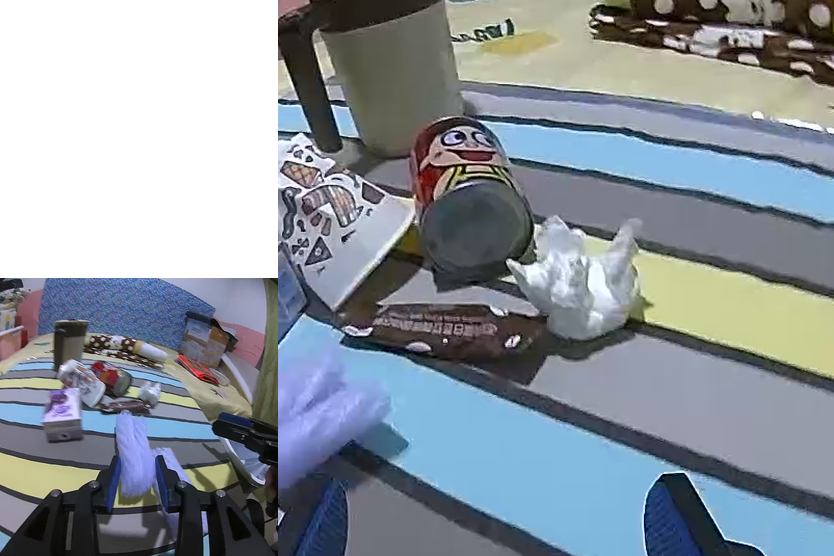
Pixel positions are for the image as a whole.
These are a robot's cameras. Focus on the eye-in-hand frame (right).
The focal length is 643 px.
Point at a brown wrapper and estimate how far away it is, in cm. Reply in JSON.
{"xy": [445, 328], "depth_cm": 26.1}
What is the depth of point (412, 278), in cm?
30.6
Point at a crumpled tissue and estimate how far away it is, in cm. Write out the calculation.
Pixel: (580, 276)
Endpoints: (514, 278), (639, 278)
Apparent span = 639 - 514 = 125 px
Actual span ~ 4.8 cm
Depth = focal length * actual span / apparent span = 643 * 4.8 / 125 = 24.7 cm
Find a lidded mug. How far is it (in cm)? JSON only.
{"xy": [382, 57], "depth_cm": 36.2}
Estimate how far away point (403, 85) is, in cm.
38.0
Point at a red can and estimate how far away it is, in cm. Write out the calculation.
Pixel: (471, 193)
Endpoints: (417, 208), (520, 189)
Apparent span = sqrt((520 - 417)**2 + (208 - 189)**2) = 105 px
Actual span ~ 4.6 cm
Depth = focal length * actual span / apparent span = 643 * 4.6 / 105 = 28.2 cm
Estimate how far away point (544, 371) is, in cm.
24.3
